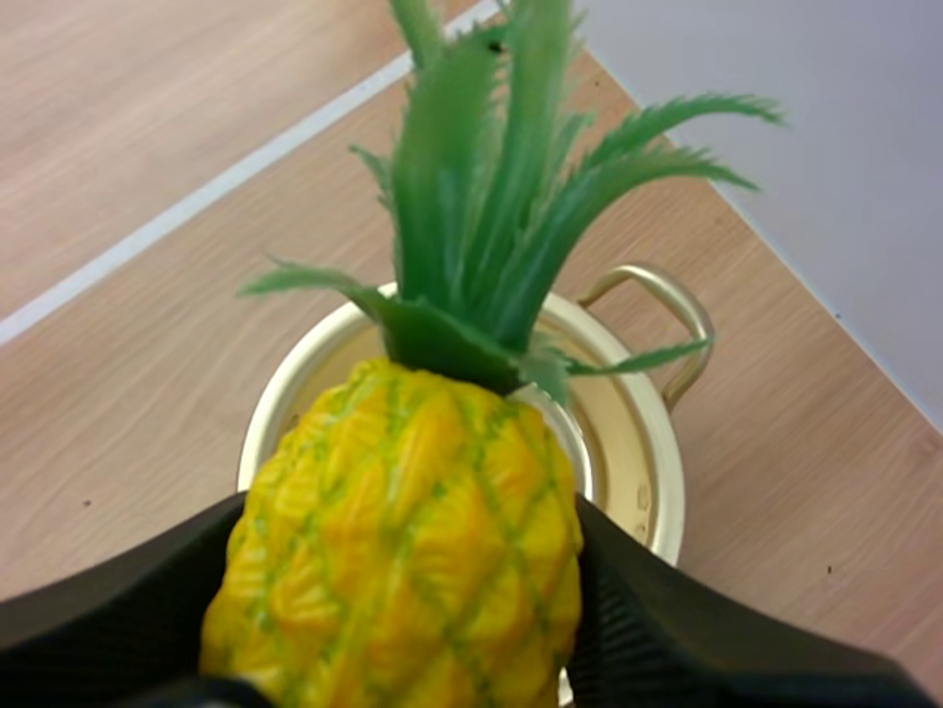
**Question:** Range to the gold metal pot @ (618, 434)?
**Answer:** about 21.5 centimetres

